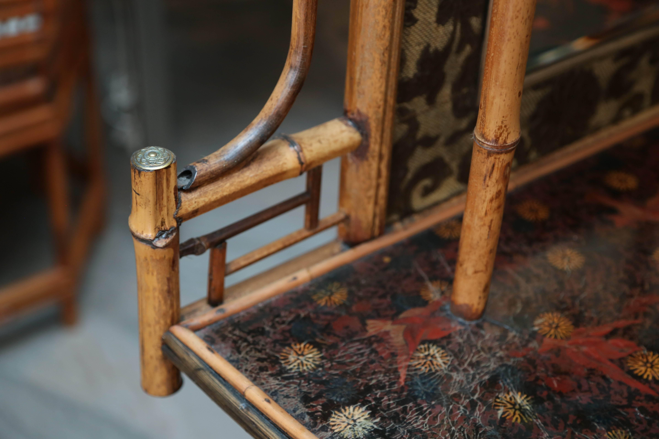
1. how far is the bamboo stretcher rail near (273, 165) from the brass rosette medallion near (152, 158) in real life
approximately 9.4 cm
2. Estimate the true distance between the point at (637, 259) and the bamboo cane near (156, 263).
approximately 36.7 cm
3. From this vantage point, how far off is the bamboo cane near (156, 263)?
approximately 71.0 cm
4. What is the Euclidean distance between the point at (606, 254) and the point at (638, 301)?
approximately 5.7 cm
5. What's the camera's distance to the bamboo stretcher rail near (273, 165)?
approximately 74.0 cm
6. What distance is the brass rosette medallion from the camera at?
approximately 68.0 cm
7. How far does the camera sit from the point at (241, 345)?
approximately 74.5 cm
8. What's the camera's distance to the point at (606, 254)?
approximately 83.7 cm
